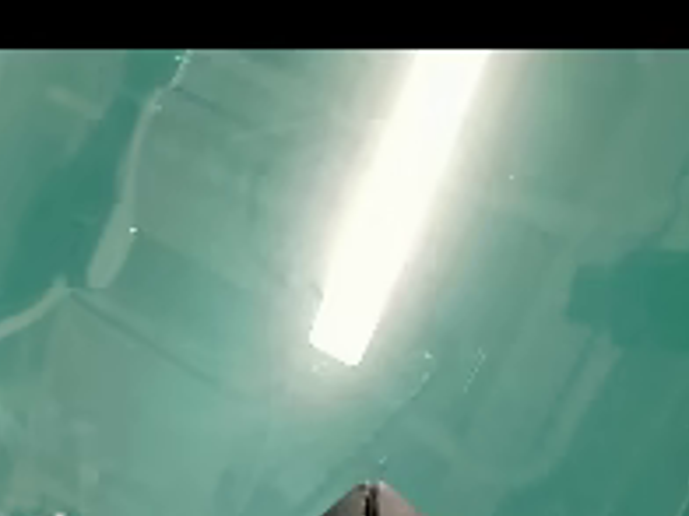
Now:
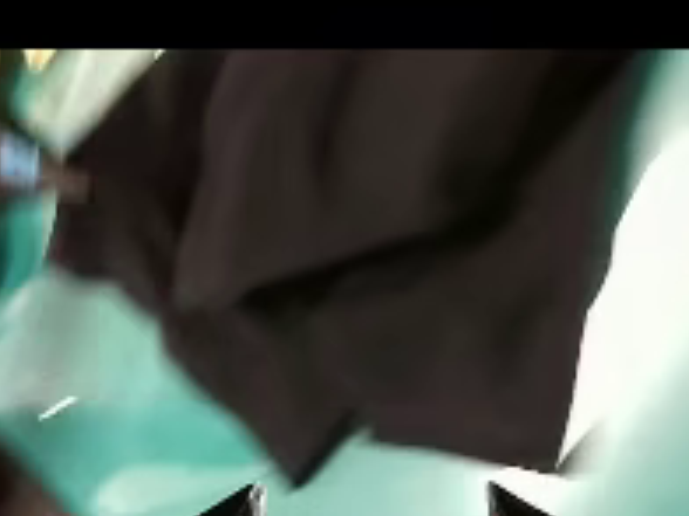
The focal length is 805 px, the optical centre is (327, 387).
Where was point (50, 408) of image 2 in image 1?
out of view
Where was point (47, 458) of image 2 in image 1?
out of view
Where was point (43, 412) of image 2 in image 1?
out of view
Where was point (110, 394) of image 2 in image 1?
out of view
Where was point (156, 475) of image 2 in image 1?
out of view
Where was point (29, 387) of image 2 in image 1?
out of view
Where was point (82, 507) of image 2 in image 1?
out of view
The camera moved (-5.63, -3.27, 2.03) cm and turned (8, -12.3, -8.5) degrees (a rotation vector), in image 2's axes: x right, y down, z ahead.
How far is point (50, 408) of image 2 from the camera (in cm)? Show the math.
Same point in image 1: out of view, so can't triangulate
Estimated depth: about 54.2 cm
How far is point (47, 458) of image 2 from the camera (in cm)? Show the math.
Same point in image 1: out of view, so can't triangulate
Estimated depth: about 54.7 cm
